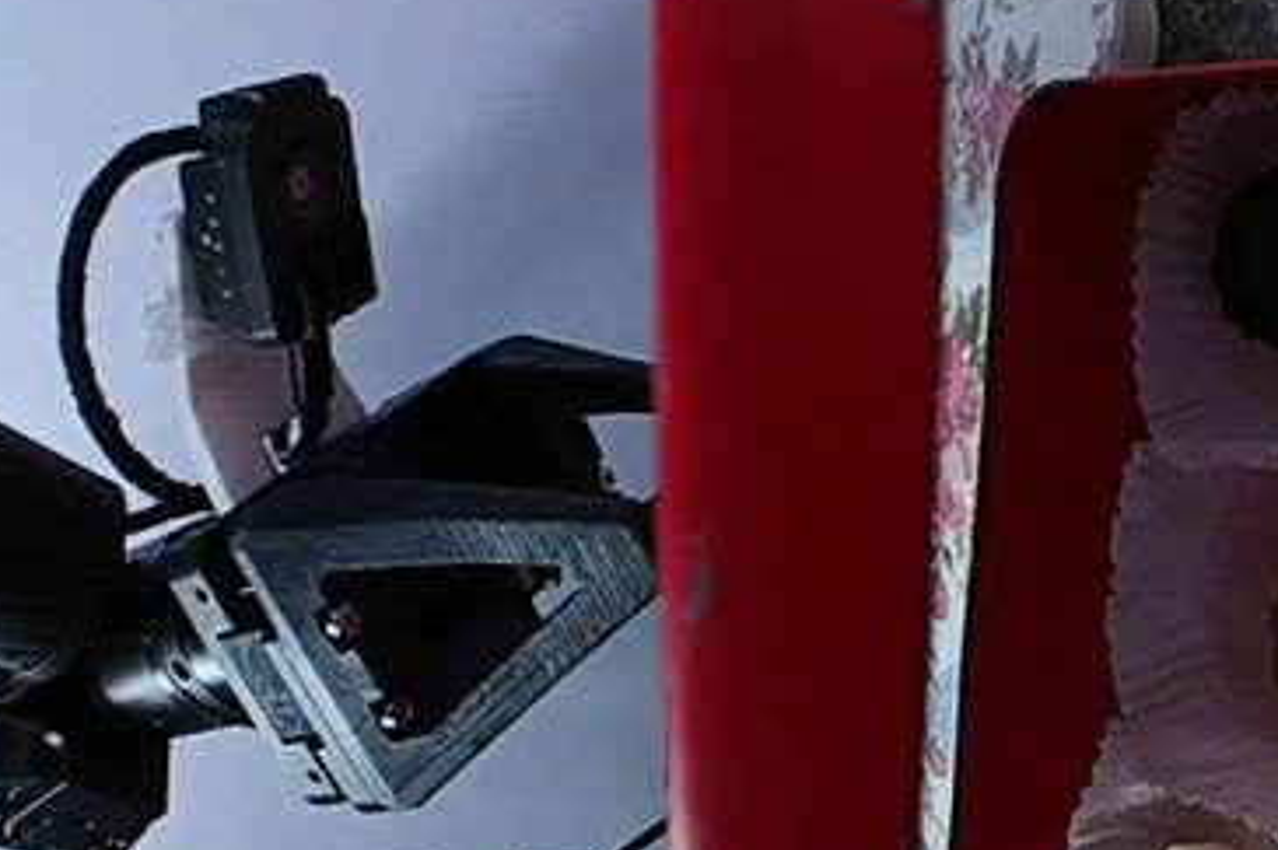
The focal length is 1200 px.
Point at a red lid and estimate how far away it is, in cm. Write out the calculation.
Position in the image: (800, 54)
Edge pixels: (660, 547), (926, 547)
Apparent size = 926 - 660 = 266 px
Actual size ≈ 1.0 cm
Distance from the camera = focal length * actual size / apparent size = 1200 * 1.0 / 266 = 4.5 cm
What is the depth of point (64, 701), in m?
0.293
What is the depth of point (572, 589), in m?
0.212
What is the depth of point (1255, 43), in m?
0.214
